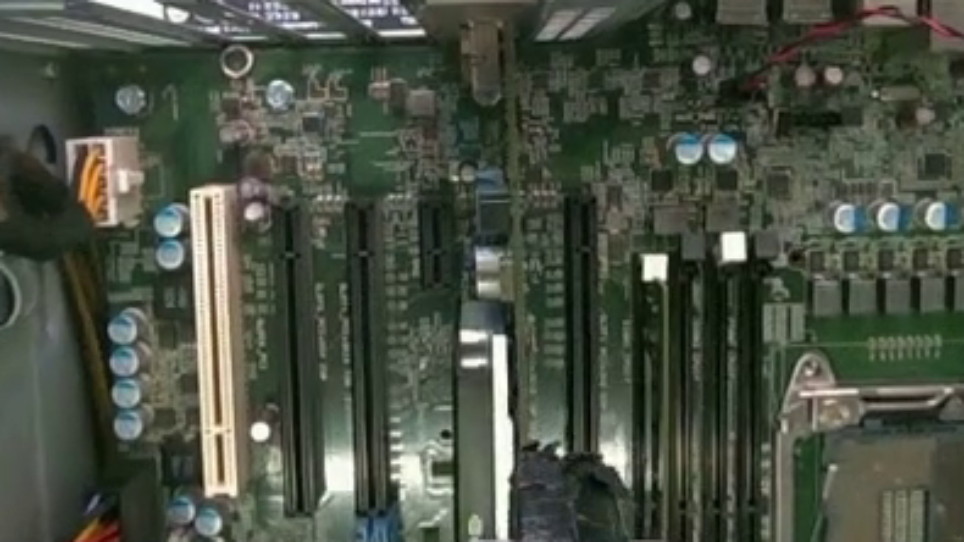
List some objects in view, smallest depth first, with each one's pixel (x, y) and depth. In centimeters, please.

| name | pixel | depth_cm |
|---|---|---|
| white PCI slot | [213, 208] | 25.9 |
| blue capacitor | [169, 255] | 26.5 |
| blue capacitor | [172, 220] | 26.5 |
| blue capacitor | [128, 325] | 26.6 |
| blue capacitor | [128, 426] | 26.7 |
| blue capacitor | [845, 218] | 27.1 |
| black memory slot | [579, 211] | 27.2 |
| black memory slot | [435, 213] | 27.2 |
| black memory slot | [364, 269] | 27.4 |
| black memory slot | [298, 360] | 27.4 |

